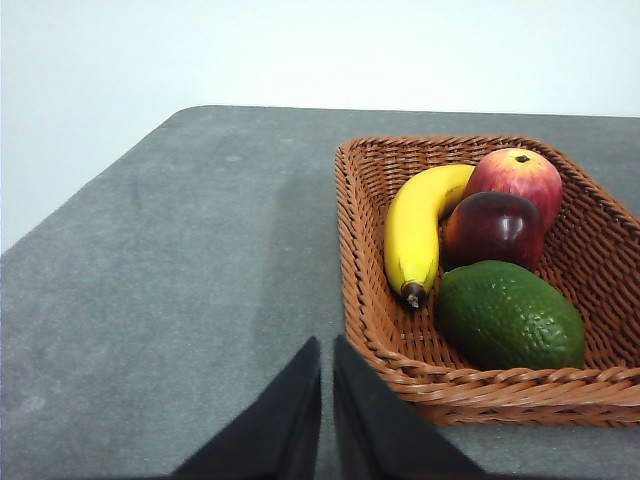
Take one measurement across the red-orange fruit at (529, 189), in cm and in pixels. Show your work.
Real size ≈ 6.5 cm
Edge pixels: (479, 163), (559, 205)
Size in pixels = √((559 − 479)² + (205 − 163)²) = 90 px
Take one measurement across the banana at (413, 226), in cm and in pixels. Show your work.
Real size ≈ 4.0 cm
Edge pixels: (386, 217), (438, 235)
Size in pixels = √((438 − 386)² + (235 − 217)²) = 55 px
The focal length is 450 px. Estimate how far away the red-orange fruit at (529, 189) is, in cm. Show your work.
Depth = focal length × real size / size in pixels = 450 × 6.5 / 90 = 32.5 cm
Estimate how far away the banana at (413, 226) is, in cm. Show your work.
Depth = focal length × real size / size in pixels = 450 × 4.0 / 55 = 32.7 cm
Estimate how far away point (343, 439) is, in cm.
10.6
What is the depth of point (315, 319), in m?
0.305
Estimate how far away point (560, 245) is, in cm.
34.1
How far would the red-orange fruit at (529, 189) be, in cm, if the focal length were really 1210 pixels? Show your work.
Depth = focal length × real size / size in pixels = 1210 × 6.5 / 90 = 87.4 cm
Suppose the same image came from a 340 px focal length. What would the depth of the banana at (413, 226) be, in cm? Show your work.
Depth = focal length × real size / size in pixels = 340 × 4.0 / 55 = 24.7 cm
